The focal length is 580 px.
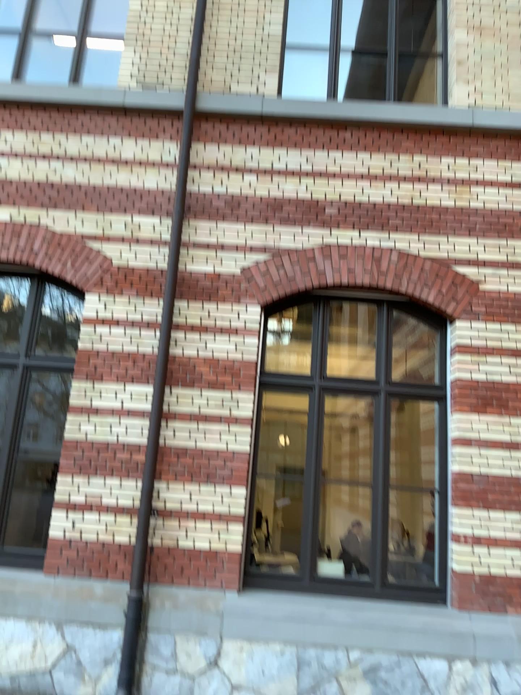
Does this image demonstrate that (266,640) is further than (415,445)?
No

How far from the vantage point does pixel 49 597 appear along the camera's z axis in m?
4.44

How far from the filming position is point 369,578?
4.68 m

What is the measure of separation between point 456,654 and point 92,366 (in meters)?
3.65

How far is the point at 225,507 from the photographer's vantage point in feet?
15.3

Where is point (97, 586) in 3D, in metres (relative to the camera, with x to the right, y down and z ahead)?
(-1.25, 1.91, 4.46)

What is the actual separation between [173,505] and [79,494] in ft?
2.58

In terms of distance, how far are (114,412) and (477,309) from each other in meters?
3.22

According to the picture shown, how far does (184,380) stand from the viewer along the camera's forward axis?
4883 mm

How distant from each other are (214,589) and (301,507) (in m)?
0.97

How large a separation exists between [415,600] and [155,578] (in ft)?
6.73

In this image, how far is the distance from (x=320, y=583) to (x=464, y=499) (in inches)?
53.0

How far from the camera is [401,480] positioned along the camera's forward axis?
498 centimetres

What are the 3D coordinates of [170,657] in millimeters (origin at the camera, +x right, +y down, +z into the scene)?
(-658, 2355, 4277)

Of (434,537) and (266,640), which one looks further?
(434,537)

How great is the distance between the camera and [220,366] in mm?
4902

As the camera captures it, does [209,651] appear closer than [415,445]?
Yes

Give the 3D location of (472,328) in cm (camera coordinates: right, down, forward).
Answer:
(183, -10, 495)

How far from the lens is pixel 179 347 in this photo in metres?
4.95

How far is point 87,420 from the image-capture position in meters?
4.82

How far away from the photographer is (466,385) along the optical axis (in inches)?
192
